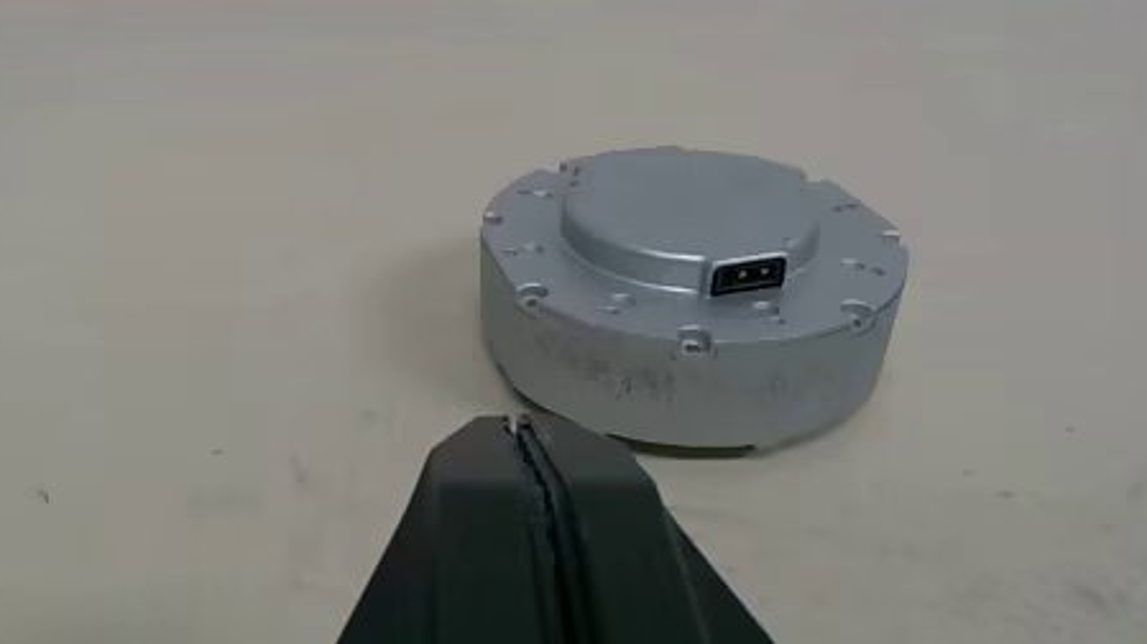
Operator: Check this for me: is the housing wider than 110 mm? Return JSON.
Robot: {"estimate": false}
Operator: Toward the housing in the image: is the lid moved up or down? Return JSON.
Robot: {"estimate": "down"}
